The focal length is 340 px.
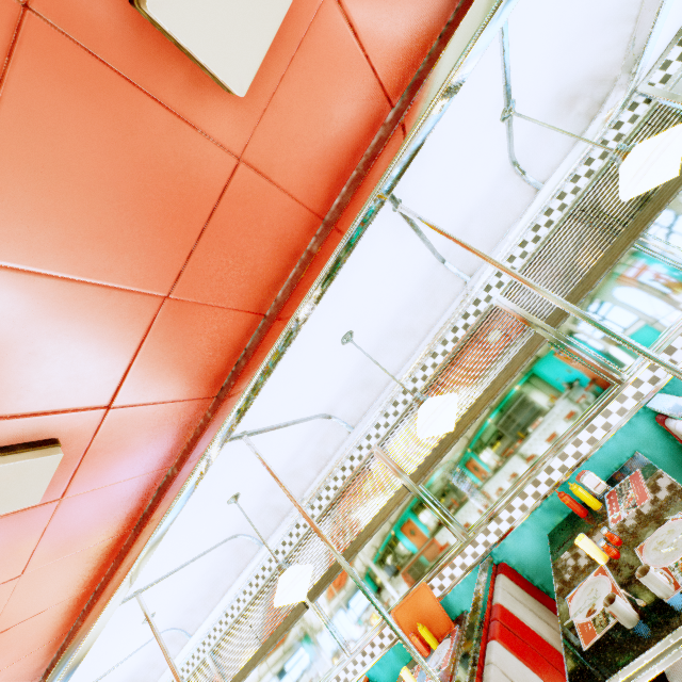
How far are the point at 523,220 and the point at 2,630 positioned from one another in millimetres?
4984

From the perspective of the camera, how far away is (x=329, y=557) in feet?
13.1

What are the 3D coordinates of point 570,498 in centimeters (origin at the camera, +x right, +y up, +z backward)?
(181, -124, -269)

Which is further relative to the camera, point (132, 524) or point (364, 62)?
point (132, 524)

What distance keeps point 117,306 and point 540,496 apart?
3472 mm

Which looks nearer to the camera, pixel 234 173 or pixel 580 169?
pixel 234 173

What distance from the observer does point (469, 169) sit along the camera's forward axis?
2.56m

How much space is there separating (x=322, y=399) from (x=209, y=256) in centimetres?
214

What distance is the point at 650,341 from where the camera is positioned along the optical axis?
2.75 metres

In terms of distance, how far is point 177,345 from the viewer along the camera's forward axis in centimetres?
176

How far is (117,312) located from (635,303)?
3.64m

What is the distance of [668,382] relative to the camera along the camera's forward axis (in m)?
2.66

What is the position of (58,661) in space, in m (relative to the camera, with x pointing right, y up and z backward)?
(-2.49, -2.82, -3.00)

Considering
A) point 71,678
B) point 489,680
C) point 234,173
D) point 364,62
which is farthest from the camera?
point 71,678

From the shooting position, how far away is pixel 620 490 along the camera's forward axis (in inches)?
97.6

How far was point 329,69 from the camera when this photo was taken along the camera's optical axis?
4.61 feet

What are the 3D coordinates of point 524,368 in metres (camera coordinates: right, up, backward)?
(1.71, -0.25, -3.16)

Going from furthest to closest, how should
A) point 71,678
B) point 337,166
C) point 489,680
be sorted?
point 71,678, point 489,680, point 337,166

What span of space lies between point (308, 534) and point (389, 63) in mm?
4437

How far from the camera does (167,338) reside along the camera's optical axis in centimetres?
168

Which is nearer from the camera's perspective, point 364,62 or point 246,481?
point 364,62

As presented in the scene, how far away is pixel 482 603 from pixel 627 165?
10.2ft

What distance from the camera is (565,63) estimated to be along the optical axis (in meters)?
2.53
